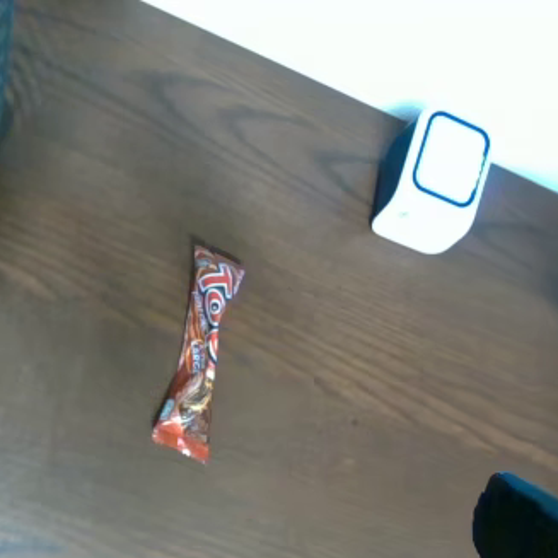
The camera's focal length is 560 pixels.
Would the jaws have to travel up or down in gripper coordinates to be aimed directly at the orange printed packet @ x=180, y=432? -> Go down.
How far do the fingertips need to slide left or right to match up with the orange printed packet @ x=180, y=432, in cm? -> Probably 2.3 cm to the left.
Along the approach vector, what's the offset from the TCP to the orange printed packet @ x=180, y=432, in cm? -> 29.4 cm from the fingertips.
